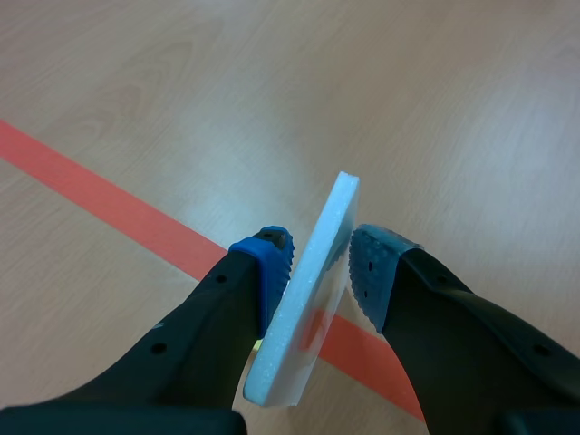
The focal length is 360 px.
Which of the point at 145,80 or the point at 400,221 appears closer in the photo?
the point at 400,221

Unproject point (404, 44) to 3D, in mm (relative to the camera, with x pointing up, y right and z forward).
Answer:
(122, 75, 239)

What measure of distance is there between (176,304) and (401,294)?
0.103m

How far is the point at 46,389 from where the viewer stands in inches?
5.72

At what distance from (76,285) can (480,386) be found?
16.9cm

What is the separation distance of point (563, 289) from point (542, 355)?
11.9cm

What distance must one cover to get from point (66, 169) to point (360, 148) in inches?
6.52

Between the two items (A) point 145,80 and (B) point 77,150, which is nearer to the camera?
(B) point 77,150

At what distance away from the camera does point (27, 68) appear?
0.796ft

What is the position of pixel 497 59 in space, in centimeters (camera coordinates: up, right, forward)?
(10.8, 13.3, 23.0)

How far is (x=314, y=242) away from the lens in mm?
103

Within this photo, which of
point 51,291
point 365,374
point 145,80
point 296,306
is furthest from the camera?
point 145,80

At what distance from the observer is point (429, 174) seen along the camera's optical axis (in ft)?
0.621

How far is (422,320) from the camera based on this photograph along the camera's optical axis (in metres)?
0.093

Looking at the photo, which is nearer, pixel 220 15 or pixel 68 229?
pixel 68 229

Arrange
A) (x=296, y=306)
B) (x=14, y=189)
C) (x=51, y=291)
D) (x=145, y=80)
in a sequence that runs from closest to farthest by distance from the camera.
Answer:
1. (x=296, y=306)
2. (x=51, y=291)
3. (x=14, y=189)
4. (x=145, y=80)

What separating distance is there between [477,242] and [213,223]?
0.129 meters

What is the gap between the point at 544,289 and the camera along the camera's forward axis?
0.158 meters

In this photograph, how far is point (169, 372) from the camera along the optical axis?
64 millimetres

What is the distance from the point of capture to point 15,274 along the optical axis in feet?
0.558

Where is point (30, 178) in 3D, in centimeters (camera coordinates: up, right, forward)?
(2.6, -14.7, 19.7)

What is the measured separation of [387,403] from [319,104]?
0.164m

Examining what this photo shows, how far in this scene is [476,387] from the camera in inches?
3.00
